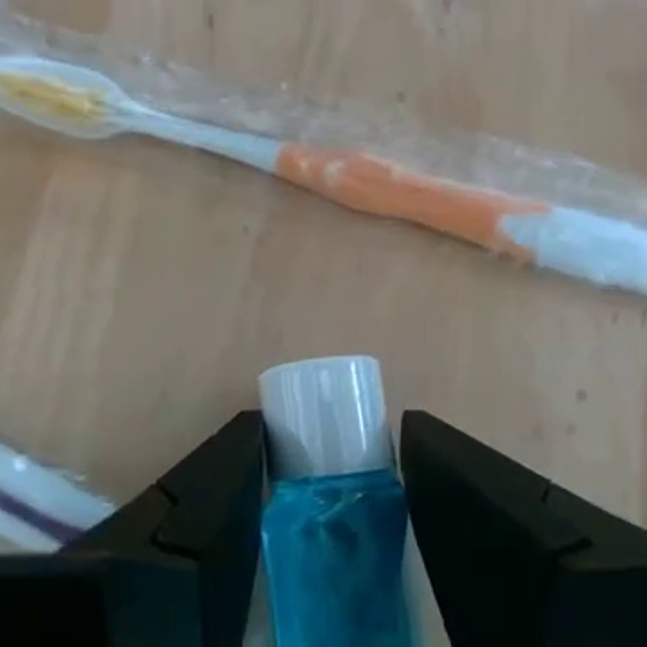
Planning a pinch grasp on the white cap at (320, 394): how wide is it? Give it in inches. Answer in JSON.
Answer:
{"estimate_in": 0.8}
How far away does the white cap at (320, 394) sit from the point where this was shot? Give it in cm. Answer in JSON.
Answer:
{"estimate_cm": 9.3}
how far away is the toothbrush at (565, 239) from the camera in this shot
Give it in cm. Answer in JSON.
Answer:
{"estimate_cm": 12.8}
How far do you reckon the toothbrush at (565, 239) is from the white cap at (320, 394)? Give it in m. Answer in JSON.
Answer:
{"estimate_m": 0.073}
